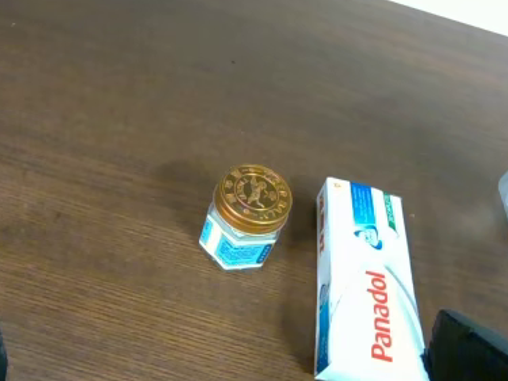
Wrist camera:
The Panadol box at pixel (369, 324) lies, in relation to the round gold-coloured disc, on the right side of it in the image.
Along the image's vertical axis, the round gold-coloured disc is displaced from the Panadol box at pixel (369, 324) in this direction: up.
